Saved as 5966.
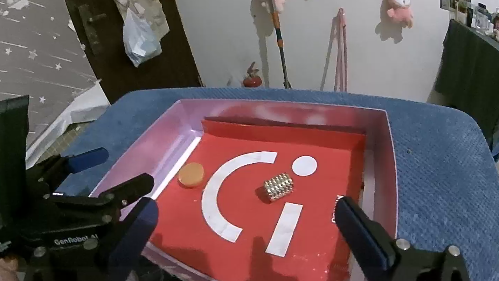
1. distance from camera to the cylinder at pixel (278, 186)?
Approximately 233 mm
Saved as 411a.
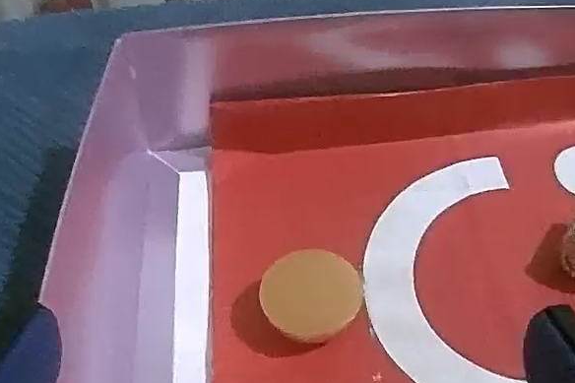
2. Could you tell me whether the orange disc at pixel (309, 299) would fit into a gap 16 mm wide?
No
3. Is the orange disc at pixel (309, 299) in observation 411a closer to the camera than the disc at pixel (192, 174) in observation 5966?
Yes
